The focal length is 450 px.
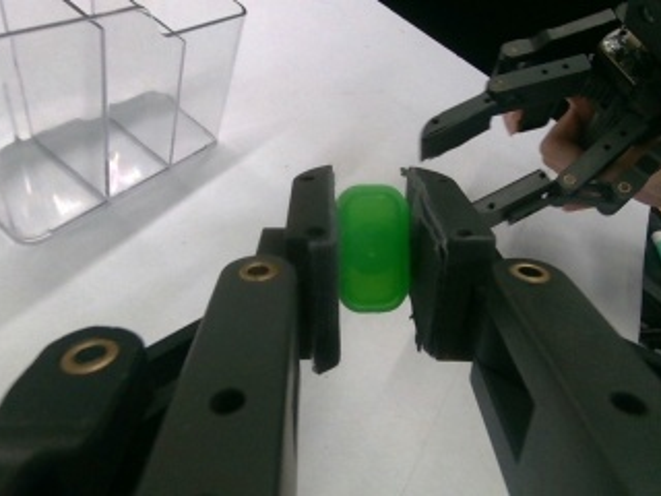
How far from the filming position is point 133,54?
0.588ft

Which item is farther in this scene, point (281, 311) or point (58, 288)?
point (58, 288)

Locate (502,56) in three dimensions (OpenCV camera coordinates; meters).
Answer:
(0.089, -0.099, 0.229)

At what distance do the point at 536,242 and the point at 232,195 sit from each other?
0.233 metres

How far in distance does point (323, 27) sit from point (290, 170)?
0.683ft

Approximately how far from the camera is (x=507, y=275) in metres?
0.077

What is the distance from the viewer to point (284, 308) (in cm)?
6.9

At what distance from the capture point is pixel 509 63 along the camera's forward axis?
228 millimetres

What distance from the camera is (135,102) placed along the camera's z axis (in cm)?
19.9

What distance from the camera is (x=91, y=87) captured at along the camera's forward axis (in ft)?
0.568

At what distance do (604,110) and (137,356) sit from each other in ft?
0.807

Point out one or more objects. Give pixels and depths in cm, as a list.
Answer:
- marker (374, 246): 10.1 cm

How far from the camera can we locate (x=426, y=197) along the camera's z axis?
0.098 meters

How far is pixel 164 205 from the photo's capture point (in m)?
0.243

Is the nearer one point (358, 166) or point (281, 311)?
point (281, 311)

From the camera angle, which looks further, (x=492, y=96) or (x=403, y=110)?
(x=403, y=110)

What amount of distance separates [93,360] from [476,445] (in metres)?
0.207

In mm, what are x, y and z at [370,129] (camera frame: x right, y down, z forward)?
(32, -94, 354)
